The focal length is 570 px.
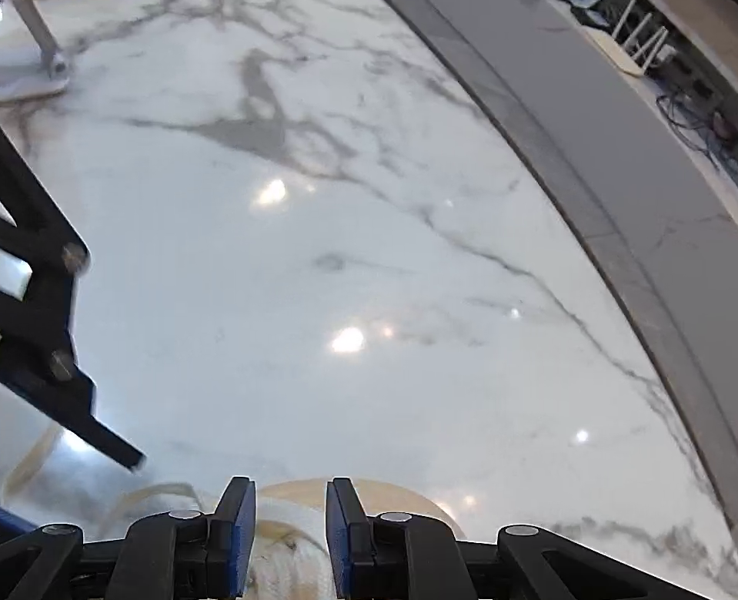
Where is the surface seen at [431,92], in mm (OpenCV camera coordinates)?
(65, -205, 547)

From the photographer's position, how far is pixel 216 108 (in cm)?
39.7

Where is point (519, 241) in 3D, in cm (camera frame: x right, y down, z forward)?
(12.5, -4.9, 46.7)

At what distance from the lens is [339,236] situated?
0.375 meters

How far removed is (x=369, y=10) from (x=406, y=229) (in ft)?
1.145

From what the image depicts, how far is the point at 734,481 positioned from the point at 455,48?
145.4 cm

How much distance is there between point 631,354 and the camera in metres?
0.460

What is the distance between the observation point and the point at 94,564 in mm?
74

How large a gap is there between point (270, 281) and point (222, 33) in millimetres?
270

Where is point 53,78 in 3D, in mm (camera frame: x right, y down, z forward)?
(-213, -161, 339)

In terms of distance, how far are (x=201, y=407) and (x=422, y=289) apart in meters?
0.172

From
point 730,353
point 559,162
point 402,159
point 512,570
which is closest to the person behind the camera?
point 512,570

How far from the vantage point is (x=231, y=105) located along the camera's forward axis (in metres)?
0.405

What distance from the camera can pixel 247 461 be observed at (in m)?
0.264

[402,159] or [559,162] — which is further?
[559,162]

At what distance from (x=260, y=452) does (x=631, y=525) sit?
0.885 ft

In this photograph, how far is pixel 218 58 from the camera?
0.436 meters

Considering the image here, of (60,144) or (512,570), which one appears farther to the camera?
(60,144)

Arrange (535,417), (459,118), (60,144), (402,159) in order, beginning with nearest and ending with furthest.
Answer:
(60,144) → (535,417) → (402,159) → (459,118)

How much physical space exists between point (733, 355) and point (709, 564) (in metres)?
1.054

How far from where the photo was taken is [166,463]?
0.244 metres

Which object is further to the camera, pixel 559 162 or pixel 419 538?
pixel 559 162

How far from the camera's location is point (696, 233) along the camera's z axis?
4.159ft
